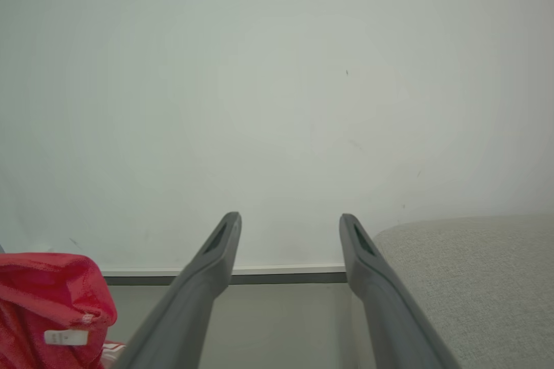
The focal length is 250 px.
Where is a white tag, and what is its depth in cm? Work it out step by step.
Position in the image: (69, 337)
Edges: (44, 337), (87, 337)
Size in the image = 87 - 44 = 43 px
True size ≈ 3.7 cm
Depth = focal length * true size / size in the image = 250 * 3.7 / 43 = 21.5 cm
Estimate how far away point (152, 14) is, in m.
0.527
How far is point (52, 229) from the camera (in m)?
0.792
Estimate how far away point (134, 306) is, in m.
0.780
